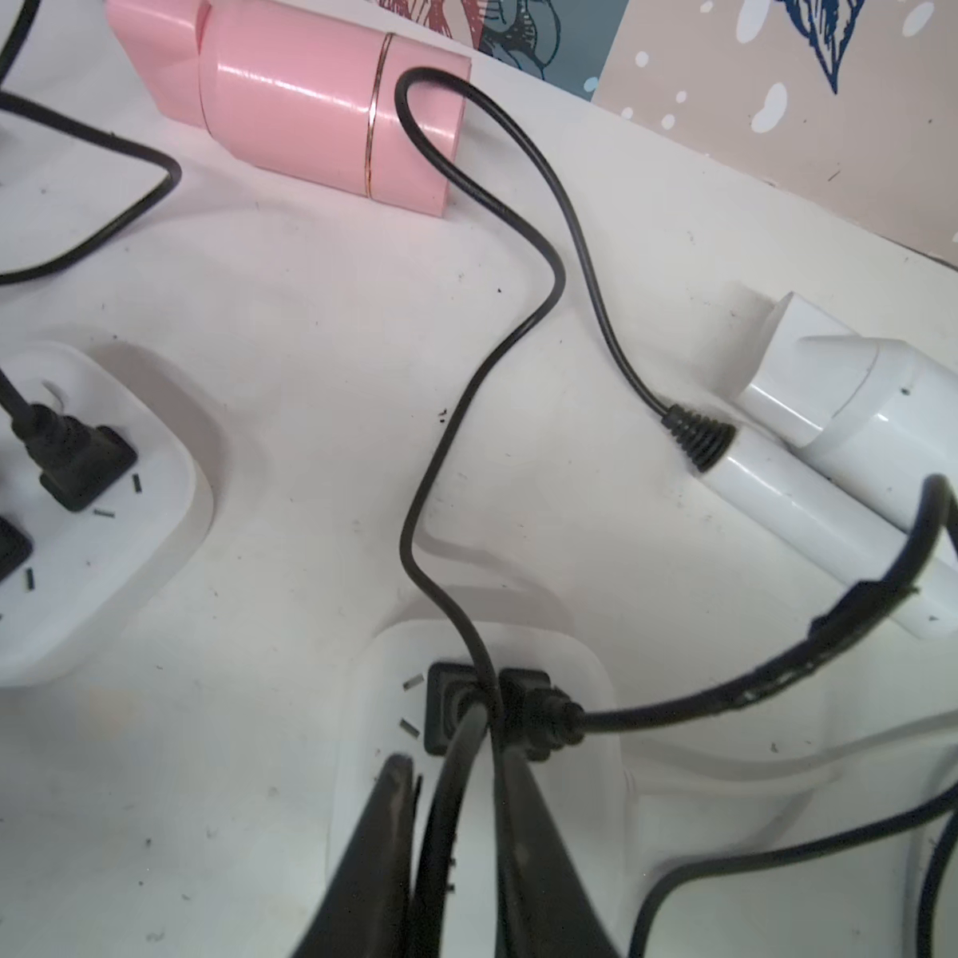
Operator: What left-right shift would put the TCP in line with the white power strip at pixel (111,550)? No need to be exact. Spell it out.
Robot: left twelve centimetres
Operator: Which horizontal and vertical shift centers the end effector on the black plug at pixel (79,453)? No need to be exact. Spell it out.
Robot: left twelve centimetres; up two centimetres
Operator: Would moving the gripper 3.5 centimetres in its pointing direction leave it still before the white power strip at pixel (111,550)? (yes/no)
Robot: yes
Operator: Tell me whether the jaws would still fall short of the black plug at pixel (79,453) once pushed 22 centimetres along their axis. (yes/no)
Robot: no
